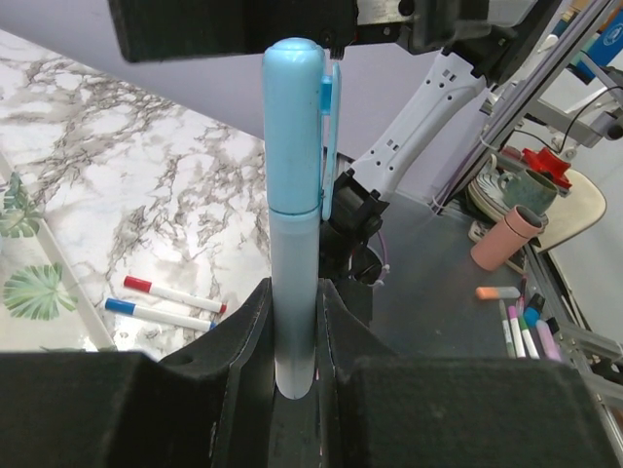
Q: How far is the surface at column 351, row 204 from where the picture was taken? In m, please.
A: 0.522
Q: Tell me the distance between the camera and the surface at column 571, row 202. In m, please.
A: 1.544
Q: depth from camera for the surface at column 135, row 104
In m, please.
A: 0.688
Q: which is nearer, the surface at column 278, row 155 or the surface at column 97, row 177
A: surface at column 278, row 155
